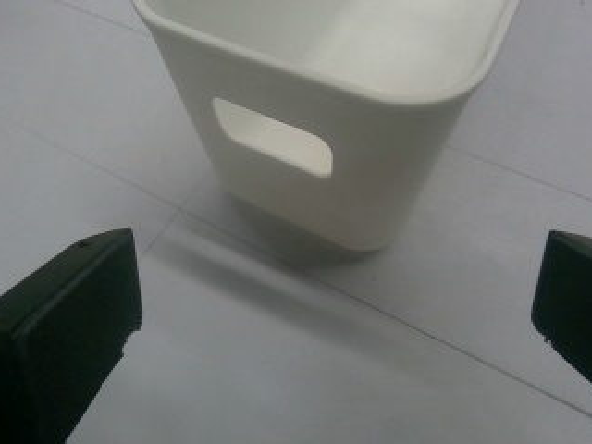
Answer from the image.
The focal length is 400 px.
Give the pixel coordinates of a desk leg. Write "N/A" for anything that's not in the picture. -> N/A
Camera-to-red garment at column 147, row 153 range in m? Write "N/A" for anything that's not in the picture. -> N/A
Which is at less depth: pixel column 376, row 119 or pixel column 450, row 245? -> The nearer one is pixel column 376, row 119.
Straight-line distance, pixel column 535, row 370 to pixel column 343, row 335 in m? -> Around 0.073 metres, point to point.
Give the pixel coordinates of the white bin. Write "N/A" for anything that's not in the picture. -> column 339, row 121
